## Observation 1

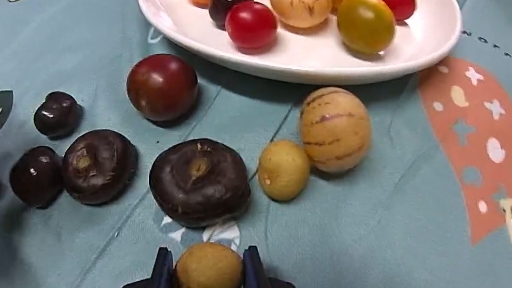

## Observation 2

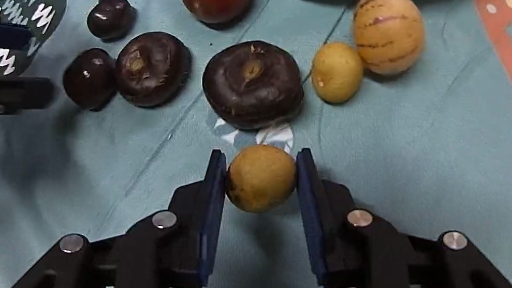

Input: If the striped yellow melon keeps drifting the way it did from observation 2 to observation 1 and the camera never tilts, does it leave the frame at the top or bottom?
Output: bottom
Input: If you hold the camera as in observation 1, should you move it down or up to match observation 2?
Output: down
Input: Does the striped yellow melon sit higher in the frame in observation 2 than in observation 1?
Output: yes
